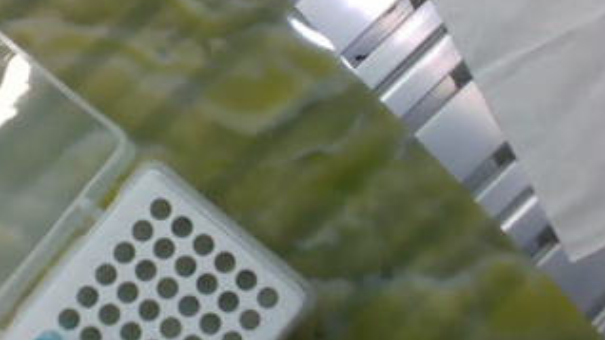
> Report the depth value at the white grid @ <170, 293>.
Approx. 31.8cm
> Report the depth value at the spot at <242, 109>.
Approx. 37.9cm
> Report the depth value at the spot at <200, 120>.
Approx. 37.6cm
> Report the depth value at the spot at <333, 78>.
Approx. 38.4cm
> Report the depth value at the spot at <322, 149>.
Approx. 38.3cm
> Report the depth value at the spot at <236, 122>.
Approx. 37.8cm
